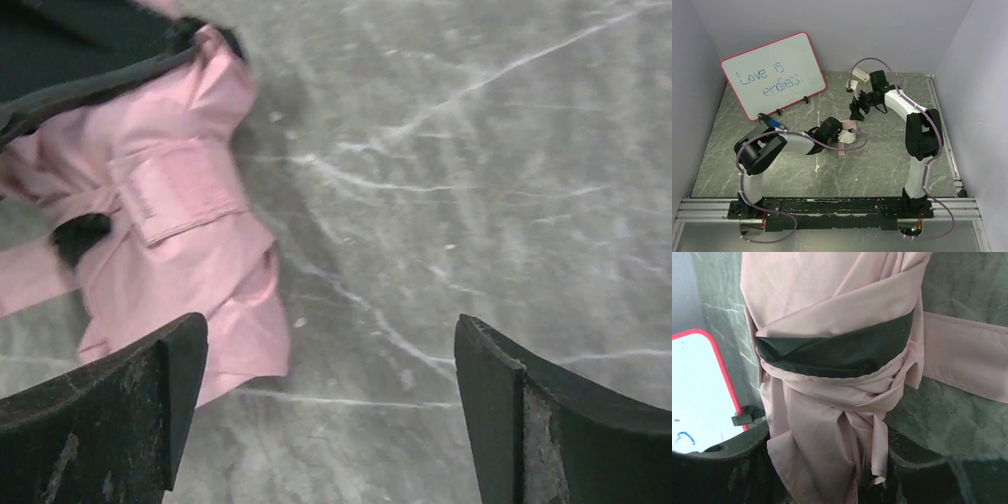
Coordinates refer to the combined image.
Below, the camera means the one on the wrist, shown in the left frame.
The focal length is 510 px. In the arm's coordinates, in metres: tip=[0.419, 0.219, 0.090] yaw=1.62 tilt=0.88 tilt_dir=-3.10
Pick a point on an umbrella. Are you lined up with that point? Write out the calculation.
Umbrella: pixel (184, 219)
Spot straight below the gripper: (337, 307)
Error right in the picture ~ -0.050 m
Error up in the picture ~ 0.034 m
Picture right, in the arm's axes = (cos(yaw), sin(yaw)) = (cos(1.62), sin(1.62)) = (-0.049, 0.999)
Picture up, in the arm's axes = (-sin(yaw), cos(yaw)) = (-0.999, -0.049)
Move = error right * picture right + error up * picture up = -0.050 * (-0.049, 0.999) + 0.034 * (-0.999, -0.049) = (-0.032, -0.052) m
Goal = tip + move = (0.419, 0.219) + (-0.032, -0.052) = (0.387, 0.167) m
Length of the move = sqrt((-0.032)**2 + (-0.052)**2) = 0.061 m
Lined up (within 0.02 m)? 0.061 >= 0.02, so no
